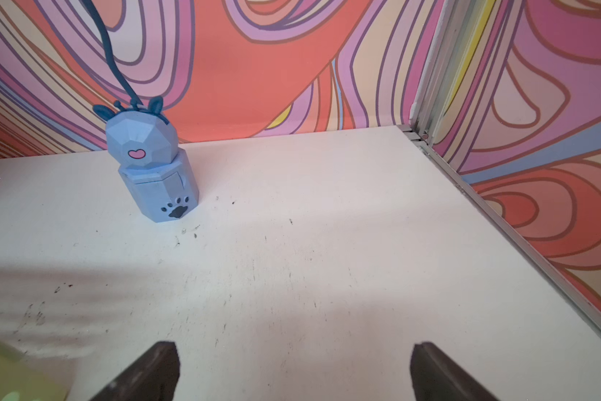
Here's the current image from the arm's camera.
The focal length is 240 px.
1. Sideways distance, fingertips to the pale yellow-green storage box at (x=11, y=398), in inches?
Something like 5.8 inches to the left.
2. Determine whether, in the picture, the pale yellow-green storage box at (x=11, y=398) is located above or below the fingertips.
In the picture, the pale yellow-green storage box at (x=11, y=398) is below the fingertips.
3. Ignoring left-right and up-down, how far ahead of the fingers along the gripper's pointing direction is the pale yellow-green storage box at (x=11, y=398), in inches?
Approximately 0.3 inches.
